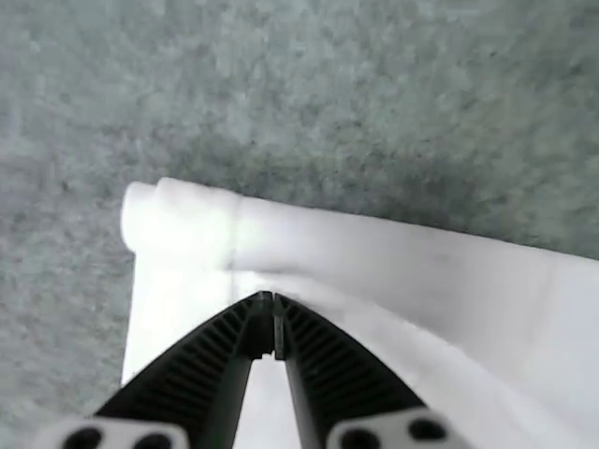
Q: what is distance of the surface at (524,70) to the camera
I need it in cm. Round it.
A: Looking through the camera, the surface at (524,70) is about 10cm away.
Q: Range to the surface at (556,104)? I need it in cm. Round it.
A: From where the picture was taken, the surface at (556,104) is about 10cm away.
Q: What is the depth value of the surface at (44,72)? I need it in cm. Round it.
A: The camera is separated from the surface at (44,72) by 10cm.
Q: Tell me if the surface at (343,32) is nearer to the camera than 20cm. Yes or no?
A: Yes
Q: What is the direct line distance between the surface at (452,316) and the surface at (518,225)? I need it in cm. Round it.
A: Going straight from the surface at (452,316) to the surface at (518,225) covers 3cm.
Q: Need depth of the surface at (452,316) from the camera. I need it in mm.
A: The camera is separated from the surface at (452,316) by 122mm.
